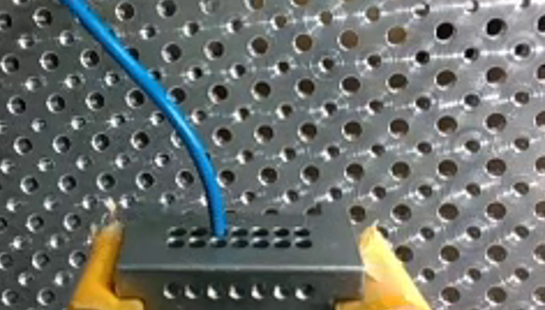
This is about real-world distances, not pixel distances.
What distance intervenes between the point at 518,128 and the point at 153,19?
167 mm

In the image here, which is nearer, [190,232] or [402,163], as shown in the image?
[190,232]

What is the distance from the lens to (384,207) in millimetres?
322

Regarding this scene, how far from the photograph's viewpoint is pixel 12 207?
34.6cm

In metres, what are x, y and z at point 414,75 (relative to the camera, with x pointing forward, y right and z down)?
(0.307, 0.062, -0.035)

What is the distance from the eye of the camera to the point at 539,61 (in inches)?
11.80

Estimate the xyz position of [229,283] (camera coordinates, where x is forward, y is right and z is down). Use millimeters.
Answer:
(124, -8, 23)

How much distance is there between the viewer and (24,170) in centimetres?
33.8

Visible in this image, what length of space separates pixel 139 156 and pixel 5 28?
8.7cm

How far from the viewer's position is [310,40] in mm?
312

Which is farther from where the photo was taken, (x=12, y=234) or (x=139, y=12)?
(x=12, y=234)

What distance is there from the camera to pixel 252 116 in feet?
1.05

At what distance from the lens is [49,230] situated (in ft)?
1.13

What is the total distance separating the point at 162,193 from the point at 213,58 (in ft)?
0.23

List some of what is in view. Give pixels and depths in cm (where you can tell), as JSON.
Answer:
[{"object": "grey metal connector", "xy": [241, 257], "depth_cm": 12.6}, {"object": "blue cable", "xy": [118, 54]}]

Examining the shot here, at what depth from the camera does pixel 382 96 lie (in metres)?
0.31

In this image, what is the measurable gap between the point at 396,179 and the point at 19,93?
18.3 cm

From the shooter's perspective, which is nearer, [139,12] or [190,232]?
[190,232]
